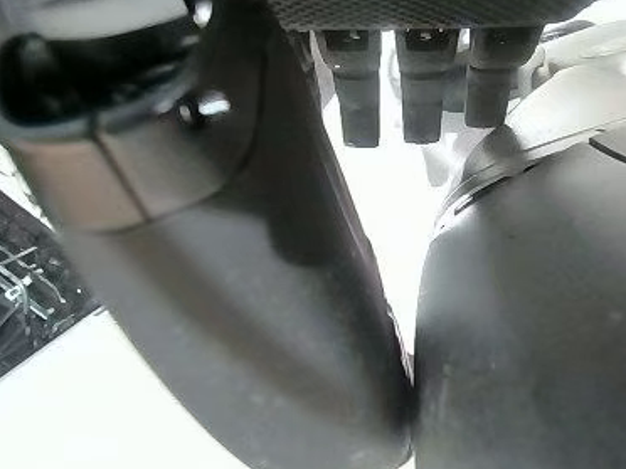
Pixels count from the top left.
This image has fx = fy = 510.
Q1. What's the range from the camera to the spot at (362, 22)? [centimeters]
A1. 8.0 centimeters.

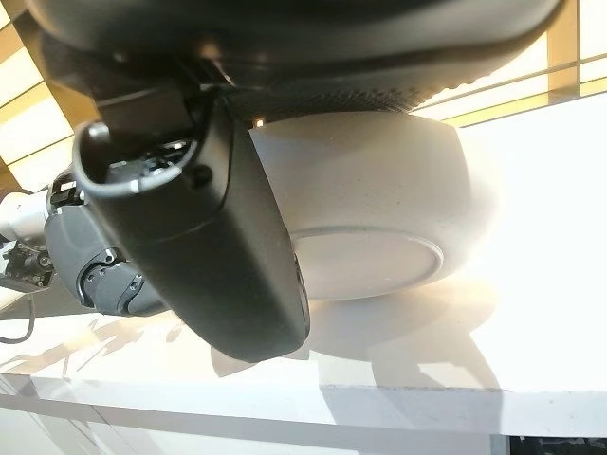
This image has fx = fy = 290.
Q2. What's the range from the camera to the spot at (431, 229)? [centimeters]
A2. 11.6 centimeters.

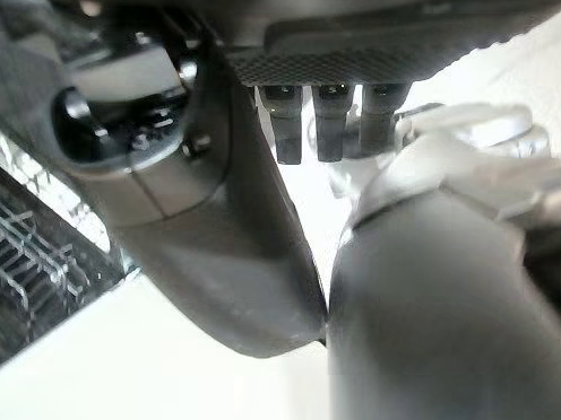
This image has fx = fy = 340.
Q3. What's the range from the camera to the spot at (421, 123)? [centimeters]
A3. 14.4 centimeters.

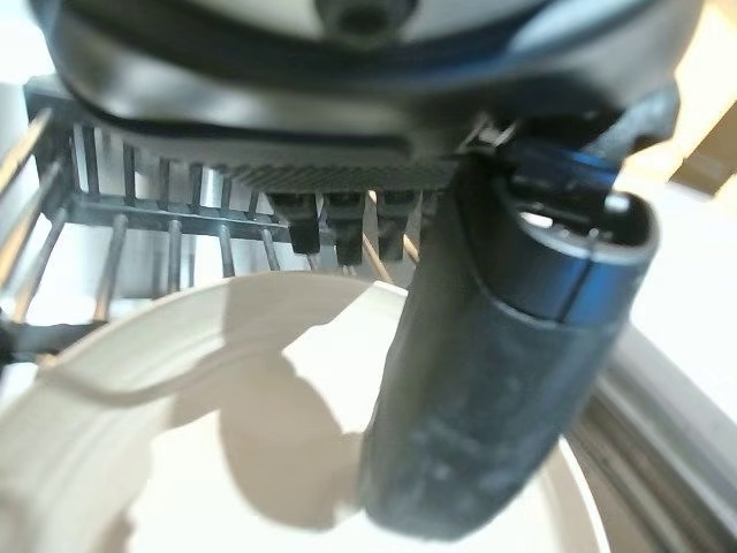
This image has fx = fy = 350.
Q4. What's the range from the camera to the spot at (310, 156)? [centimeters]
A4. 6.0 centimeters.

